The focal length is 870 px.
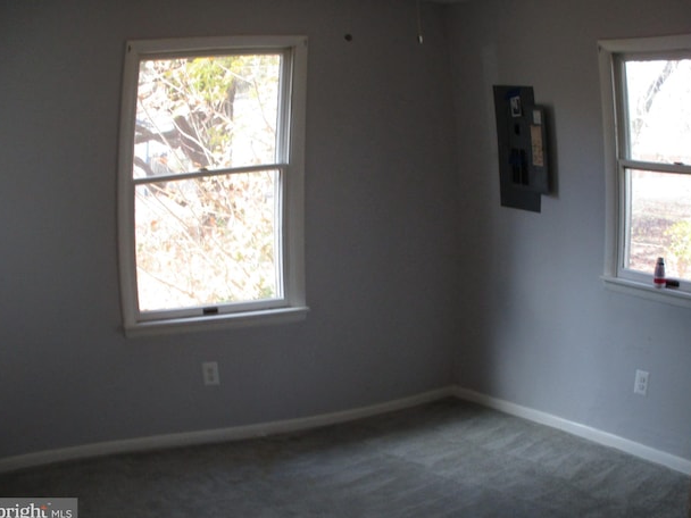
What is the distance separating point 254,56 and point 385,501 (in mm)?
2299

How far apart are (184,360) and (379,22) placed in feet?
6.90

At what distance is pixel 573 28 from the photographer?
4.27 meters

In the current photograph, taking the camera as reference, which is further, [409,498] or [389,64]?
[389,64]

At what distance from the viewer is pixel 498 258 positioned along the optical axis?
16.2ft

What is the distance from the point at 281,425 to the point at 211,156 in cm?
151

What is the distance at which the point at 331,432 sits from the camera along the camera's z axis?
475cm

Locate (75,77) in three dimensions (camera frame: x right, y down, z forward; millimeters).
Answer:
(-1286, -864, 4131)

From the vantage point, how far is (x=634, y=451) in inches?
169

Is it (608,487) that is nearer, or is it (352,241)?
(608,487)

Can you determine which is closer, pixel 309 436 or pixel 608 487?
pixel 608 487

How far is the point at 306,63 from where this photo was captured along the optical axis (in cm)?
452

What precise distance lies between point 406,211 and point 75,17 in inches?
80.8

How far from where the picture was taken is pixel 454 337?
527 centimetres

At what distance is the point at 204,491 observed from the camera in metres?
3.99

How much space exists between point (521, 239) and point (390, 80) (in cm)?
115

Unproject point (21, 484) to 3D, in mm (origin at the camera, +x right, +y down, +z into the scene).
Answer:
(-1521, 1057, 4076)

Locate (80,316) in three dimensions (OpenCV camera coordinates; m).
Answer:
(-1.32, 0.28, 4.31)

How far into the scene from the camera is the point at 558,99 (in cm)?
442

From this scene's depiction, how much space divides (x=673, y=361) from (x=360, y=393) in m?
1.73

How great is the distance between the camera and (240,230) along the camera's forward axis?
181 inches
